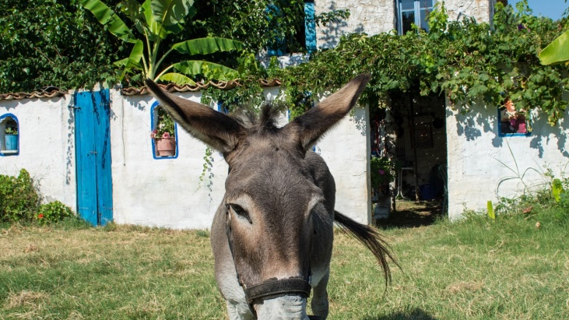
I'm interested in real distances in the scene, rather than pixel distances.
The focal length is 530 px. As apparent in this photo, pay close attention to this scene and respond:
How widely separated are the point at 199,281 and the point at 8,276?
231 centimetres

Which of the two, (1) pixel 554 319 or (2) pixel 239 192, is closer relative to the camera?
(2) pixel 239 192

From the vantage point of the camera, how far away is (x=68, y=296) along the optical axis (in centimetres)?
570

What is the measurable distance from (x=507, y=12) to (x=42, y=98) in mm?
9934

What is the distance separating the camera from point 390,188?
12763mm

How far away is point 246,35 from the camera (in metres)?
14.4

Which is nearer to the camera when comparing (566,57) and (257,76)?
(566,57)

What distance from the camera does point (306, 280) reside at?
89.7 inches

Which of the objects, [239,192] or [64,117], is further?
[64,117]

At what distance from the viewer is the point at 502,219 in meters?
9.30

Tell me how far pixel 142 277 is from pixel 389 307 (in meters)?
3.18

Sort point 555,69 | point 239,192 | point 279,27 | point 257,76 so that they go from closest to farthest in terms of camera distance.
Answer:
point 239,192 → point 555,69 → point 257,76 → point 279,27

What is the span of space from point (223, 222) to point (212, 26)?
38.8 feet

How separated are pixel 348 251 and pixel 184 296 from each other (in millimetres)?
3256

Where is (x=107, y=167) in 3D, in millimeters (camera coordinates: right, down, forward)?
(-3789, 174, 11567)

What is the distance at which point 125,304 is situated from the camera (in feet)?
18.0

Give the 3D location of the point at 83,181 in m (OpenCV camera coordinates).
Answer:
(-4.36, 0.46, 11.71)

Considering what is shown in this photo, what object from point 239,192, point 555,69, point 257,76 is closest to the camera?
point 239,192

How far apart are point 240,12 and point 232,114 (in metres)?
11.6

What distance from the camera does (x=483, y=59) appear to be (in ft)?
31.8

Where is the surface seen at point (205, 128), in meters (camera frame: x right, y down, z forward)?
(-0.42, -0.16, 2.83)

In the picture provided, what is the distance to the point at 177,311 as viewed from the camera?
5.14 metres

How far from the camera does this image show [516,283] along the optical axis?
5569 millimetres
